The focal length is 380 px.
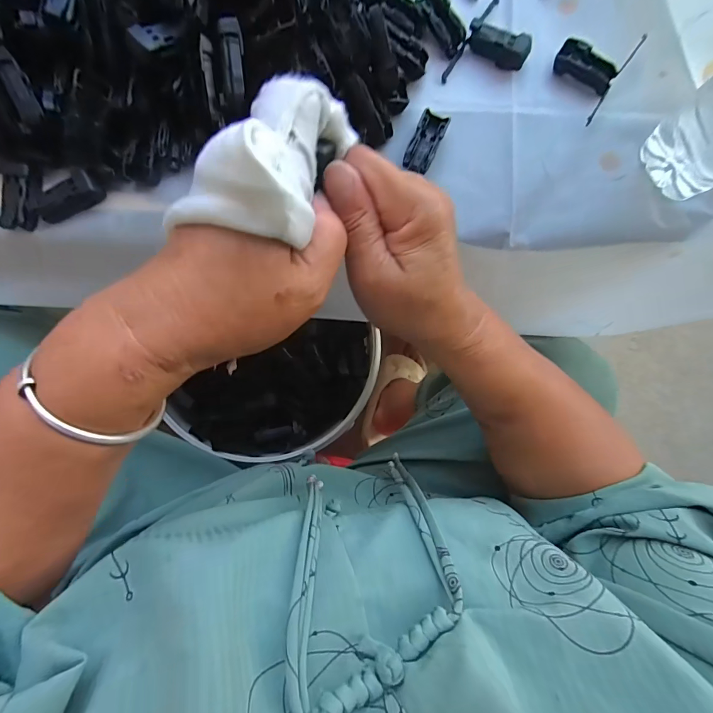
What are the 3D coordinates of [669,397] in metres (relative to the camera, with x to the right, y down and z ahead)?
(0.693, 0.091, 0.843)

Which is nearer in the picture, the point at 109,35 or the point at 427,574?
the point at 427,574

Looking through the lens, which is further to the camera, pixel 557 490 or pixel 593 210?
pixel 593 210

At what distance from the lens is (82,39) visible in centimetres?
24.1

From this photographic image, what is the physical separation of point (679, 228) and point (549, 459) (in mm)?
205

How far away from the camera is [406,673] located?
0.482 feet

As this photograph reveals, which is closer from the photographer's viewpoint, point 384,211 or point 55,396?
point 55,396

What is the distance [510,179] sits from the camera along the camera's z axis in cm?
28.5

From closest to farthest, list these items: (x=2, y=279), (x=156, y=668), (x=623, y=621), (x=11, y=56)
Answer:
(x=156, y=668), (x=623, y=621), (x=11, y=56), (x=2, y=279)

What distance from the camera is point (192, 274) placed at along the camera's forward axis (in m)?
0.143

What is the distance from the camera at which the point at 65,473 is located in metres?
0.155

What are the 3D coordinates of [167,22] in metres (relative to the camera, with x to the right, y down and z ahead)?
(-0.119, -0.210, 0.239)

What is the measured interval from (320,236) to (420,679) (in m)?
0.179

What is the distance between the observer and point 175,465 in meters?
0.389

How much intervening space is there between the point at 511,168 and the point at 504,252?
62 mm

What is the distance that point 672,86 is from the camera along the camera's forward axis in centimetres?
29.2

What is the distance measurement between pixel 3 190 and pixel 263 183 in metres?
0.261

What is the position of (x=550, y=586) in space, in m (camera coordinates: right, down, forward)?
(0.093, 0.111, 0.182)

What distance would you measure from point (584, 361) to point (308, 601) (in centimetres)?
29.2

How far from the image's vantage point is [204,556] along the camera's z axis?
16.6cm

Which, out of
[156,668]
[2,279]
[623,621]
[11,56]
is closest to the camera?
[156,668]

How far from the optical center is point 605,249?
290mm
